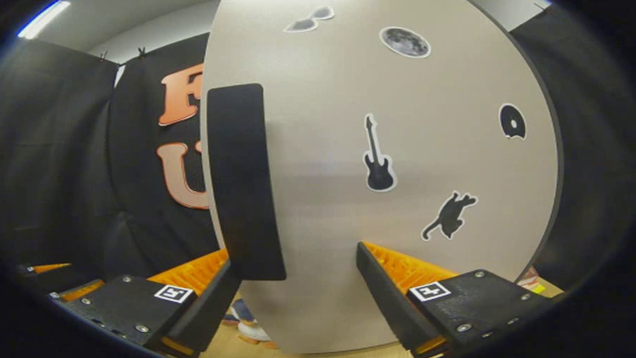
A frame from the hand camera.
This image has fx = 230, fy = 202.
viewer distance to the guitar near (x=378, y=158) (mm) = 168
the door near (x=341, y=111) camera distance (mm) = 164
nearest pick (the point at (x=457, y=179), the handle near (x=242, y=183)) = handle near (x=242, y=183)
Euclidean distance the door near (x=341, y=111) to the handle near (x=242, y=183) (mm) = 96
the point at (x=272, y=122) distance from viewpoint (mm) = 159
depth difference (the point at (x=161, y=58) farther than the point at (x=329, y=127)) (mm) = 521
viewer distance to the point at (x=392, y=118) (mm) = 168
